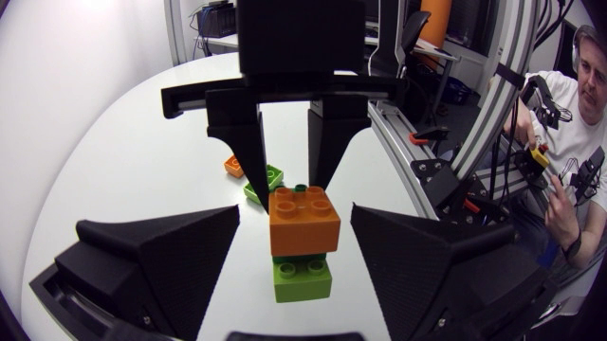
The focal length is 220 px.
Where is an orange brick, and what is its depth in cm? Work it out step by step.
Position in the image: (304, 218)
Opposite edges: (269, 222), (339, 220)
Size in the image = √((339 - 269)² + (222 - 220)²) = 70 px
Actual size ≈ 3.2 cm
Distance from the camera = focal length × actual size / size in the image = 220 × 3.2 / 70 = 10.1 cm
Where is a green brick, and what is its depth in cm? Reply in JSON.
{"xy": [302, 278], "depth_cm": 12.1}
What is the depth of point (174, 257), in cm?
5.8
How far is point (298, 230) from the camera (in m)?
0.092
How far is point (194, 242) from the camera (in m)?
0.071
